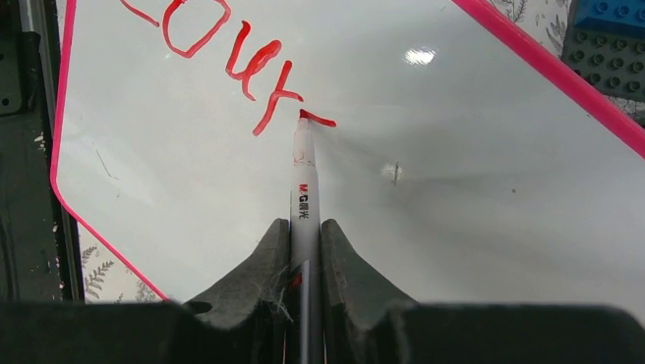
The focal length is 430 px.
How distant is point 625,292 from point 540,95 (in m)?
0.083

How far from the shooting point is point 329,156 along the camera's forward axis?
0.187 metres

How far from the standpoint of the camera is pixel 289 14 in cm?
16.0

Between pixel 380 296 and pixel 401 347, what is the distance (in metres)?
0.048

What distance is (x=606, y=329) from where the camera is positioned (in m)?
0.034

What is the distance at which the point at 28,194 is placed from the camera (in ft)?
1.182

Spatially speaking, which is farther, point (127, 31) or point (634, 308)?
point (127, 31)

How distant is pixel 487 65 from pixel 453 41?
13mm

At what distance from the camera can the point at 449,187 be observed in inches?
6.60

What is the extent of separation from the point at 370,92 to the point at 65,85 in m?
0.197

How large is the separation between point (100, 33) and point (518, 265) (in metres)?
0.225

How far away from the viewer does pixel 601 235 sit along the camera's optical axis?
0.492ft

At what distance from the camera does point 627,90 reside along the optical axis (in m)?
0.353

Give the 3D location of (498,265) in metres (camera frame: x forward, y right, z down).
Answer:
(0.177, 0.072, 0.034)

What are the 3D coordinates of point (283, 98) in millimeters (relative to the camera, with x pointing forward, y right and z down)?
(183, -17, -36)

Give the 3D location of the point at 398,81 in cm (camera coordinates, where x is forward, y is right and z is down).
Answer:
(15.4, 2.7, -3.7)

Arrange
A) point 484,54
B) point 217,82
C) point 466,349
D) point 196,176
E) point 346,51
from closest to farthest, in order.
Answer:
point 466,349, point 484,54, point 346,51, point 217,82, point 196,176

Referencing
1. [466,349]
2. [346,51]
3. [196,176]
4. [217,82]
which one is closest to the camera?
[466,349]

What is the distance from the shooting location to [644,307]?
0.159 metres

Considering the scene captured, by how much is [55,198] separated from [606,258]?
39.8 cm

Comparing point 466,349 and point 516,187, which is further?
point 516,187

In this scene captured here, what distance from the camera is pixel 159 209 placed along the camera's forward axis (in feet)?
0.903

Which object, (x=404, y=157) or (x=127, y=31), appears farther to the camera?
(x=127, y=31)
